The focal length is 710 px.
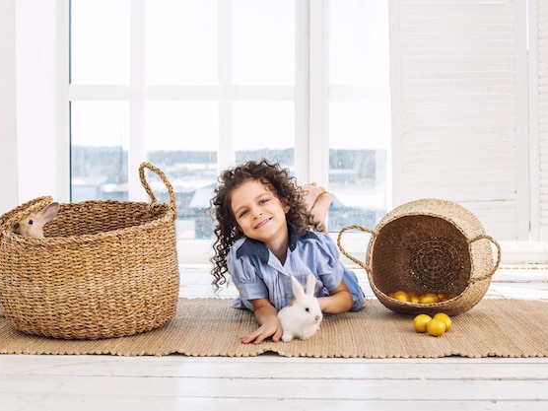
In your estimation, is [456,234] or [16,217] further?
[456,234]

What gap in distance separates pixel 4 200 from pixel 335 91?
1.64 meters

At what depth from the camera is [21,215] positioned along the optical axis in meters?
2.03

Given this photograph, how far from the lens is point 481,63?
3.33 m

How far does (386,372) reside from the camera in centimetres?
165

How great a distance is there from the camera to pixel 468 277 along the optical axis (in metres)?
2.40

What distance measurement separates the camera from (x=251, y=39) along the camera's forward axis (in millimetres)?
3587

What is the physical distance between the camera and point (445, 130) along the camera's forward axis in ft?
10.9

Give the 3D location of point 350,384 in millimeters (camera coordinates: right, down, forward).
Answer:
(165, 388, 1549)

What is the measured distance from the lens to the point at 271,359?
1769 mm

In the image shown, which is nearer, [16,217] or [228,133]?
[16,217]

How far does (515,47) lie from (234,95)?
53.4 inches

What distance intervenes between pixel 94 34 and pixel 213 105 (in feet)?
2.31

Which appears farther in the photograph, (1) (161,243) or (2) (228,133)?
(2) (228,133)

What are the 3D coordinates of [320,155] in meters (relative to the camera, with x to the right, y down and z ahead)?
(0.23, -0.25, 3.55)

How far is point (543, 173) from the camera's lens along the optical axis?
3307mm

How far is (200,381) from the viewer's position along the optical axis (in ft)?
5.16

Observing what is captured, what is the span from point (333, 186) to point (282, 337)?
1777 mm

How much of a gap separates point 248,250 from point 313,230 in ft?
1.06

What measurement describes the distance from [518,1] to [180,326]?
2.29 meters

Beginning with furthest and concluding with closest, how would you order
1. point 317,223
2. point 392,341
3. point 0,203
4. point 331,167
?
point 331,167, point 0,203, point 317,223, point 392,341

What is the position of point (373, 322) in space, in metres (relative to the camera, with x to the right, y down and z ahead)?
(0.30, 0.36, 2.18)

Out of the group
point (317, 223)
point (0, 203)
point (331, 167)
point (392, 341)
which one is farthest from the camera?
point (331, 167)
